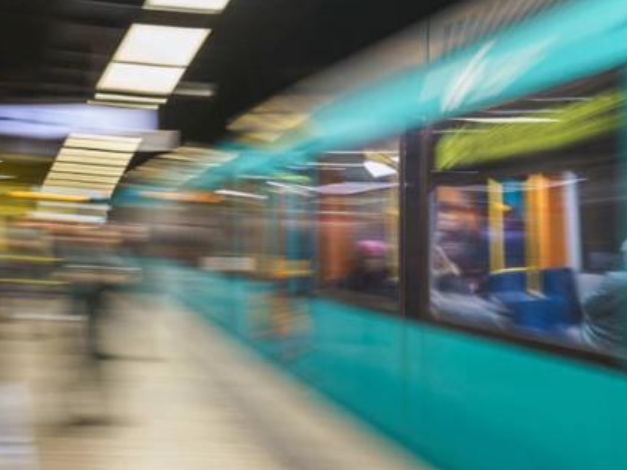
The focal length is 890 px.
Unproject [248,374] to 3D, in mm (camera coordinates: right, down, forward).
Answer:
(-683, 1477, 9302)

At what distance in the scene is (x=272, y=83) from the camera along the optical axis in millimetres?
13347

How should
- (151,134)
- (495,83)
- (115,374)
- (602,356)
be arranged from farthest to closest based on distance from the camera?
(151,134) → (115,374) → (495,83) → (602,356)

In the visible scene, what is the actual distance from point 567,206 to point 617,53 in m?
0.64

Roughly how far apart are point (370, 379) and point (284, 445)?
0.79 m

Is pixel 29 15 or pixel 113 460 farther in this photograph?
pixel 29 15

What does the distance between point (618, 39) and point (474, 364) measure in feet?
5.78

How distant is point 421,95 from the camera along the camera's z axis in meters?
5.37

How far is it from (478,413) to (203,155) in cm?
878

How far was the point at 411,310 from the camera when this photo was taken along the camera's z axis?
5.43 metres

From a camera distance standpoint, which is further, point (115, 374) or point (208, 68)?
point (208, 68)

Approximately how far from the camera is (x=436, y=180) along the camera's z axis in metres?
5.10

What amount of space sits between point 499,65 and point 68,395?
4693mm

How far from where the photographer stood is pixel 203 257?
13.2 metres

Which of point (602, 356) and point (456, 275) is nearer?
point (602, 356)

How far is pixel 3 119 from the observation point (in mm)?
8700

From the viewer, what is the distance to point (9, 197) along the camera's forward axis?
43.0ft

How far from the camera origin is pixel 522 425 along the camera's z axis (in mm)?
4247

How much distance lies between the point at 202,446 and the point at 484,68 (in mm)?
3200

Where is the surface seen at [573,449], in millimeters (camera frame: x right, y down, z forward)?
(1099, 919, 3858)

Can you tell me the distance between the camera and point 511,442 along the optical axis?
4.35 meters

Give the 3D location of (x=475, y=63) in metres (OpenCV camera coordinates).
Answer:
(0.81, -0.86, 4.78)

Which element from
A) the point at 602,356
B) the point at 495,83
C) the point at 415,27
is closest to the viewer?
the point at 602,356
